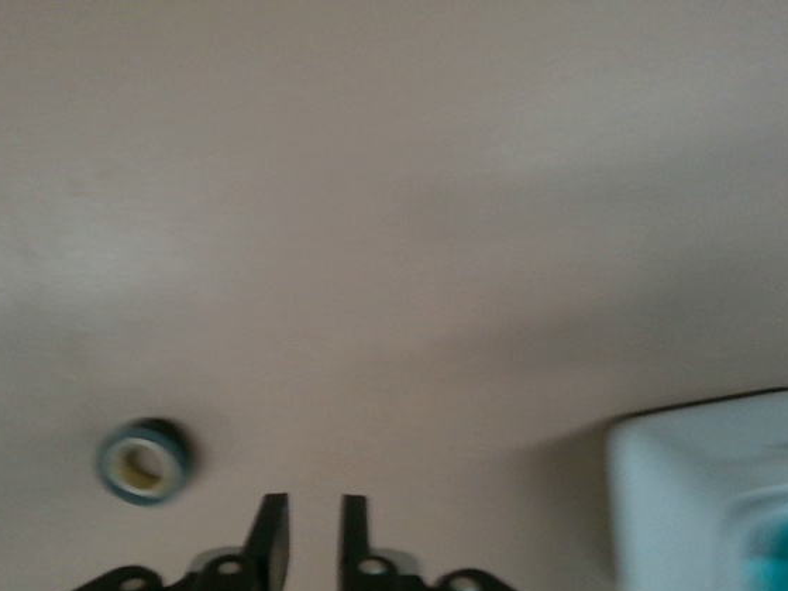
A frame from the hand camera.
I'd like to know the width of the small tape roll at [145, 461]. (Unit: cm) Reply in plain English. For the small tape roll at [145, 461], the width is 5.3 centimeters.
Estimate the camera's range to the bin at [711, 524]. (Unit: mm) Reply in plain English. The bin at [711, 524] lies at roughly 239 millimeters from the camera.
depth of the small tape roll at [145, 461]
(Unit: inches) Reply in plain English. Seen from the camera, the small tape roll at [145, 461] lies at a depth of 13.5 inches.
